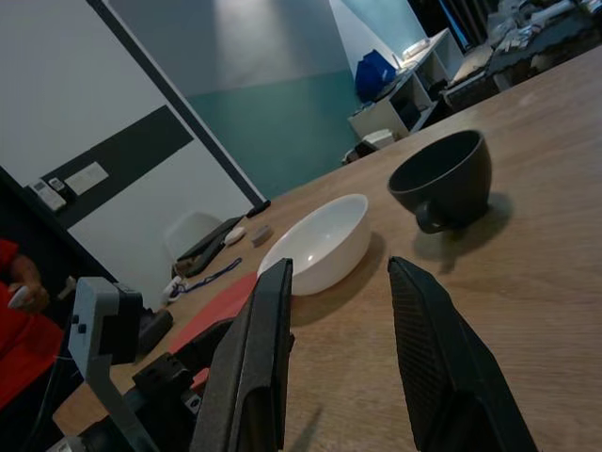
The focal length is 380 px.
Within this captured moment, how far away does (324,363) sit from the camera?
29.9 cm

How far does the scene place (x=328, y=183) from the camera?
736 mm

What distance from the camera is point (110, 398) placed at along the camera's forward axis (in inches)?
7.72

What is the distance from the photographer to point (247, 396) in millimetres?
64

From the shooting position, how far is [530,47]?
5.346 ft

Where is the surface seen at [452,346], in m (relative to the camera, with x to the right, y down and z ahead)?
(0.028, 0.023, 0.071)

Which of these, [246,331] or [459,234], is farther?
[459,234]

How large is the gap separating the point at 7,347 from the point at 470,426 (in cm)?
145.3

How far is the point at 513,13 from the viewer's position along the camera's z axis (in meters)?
1.860

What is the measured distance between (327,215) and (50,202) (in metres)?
1.655

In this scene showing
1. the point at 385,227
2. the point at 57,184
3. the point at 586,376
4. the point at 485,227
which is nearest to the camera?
the point at 586,376

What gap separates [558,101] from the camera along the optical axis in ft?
1.346

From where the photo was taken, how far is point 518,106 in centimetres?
46.3

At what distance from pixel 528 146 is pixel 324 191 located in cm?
36.8

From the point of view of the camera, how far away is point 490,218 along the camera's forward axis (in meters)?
0.319

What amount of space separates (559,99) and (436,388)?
18.05 inches

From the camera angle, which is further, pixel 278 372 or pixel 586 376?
pixel 586 376

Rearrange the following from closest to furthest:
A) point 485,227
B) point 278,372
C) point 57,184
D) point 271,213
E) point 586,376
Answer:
point 278,372
point 586,376
point 485,227
point 271,213
point 57,184

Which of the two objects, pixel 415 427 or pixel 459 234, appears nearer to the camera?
pixel 415 427

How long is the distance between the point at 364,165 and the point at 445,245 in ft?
1.219

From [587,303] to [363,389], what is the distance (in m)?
0.138

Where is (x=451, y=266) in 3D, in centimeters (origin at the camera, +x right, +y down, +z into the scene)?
(11.7, 3.4, 30.0)

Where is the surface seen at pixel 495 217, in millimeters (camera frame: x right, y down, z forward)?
(159, -5, 314)
